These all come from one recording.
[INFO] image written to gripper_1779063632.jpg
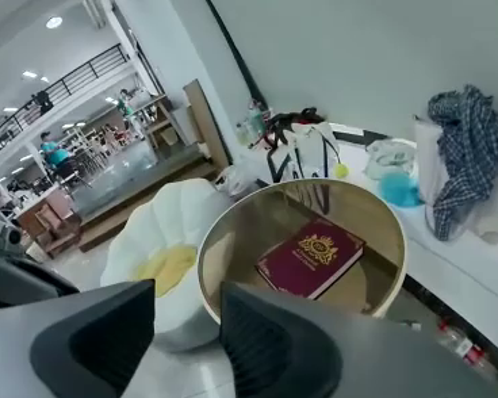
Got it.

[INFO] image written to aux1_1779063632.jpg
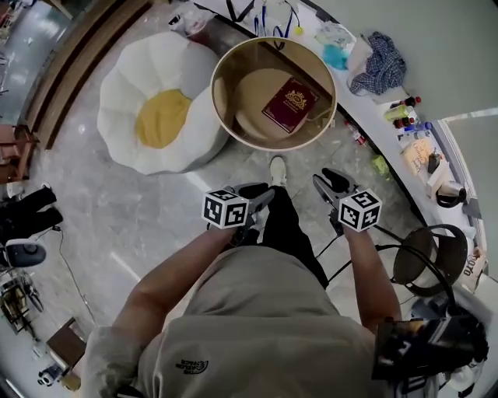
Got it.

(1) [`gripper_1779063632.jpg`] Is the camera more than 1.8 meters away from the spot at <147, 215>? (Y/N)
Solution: N
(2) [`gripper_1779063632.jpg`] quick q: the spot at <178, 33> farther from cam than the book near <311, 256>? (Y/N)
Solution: Y
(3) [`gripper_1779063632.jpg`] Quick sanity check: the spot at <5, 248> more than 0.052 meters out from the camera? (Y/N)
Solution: Y
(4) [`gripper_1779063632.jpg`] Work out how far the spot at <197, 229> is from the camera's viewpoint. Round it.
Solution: 1.08 meters
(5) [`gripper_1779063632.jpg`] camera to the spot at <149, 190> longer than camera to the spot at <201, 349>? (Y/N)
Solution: Y
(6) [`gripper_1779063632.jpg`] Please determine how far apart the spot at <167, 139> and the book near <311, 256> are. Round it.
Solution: 3.25 meters
